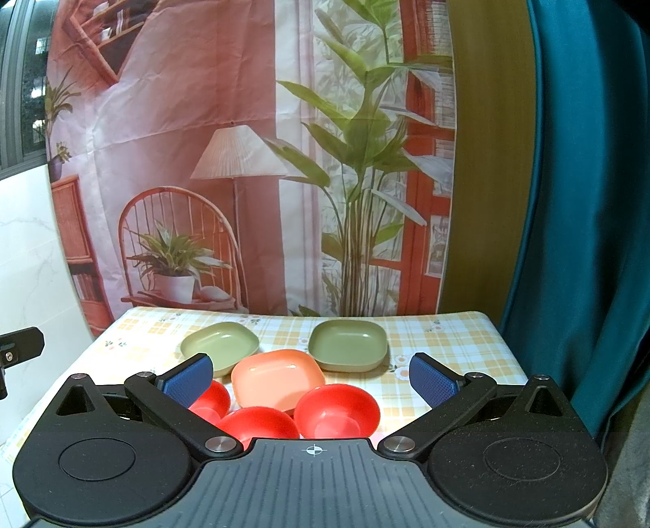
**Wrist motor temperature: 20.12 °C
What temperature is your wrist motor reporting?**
It reads 20.12 °C.

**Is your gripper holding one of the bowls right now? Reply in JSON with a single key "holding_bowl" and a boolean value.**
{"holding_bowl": false}

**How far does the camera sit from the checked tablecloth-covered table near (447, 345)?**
57.8 centimeters

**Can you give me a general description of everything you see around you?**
A table with a checked cloth stands in front of me, holding two green dishes, an orange dish and several red bowls, with my gripper at the bottom of the view. Behind it hangs a backdrop printed with a room scene, including a chair, a lamp and tall plants. A teal curtain hangs on the right, and a pale marbled wall and part of a window are on the left.

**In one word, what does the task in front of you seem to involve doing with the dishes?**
Sorting

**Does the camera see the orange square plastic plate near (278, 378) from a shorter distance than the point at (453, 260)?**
Yes

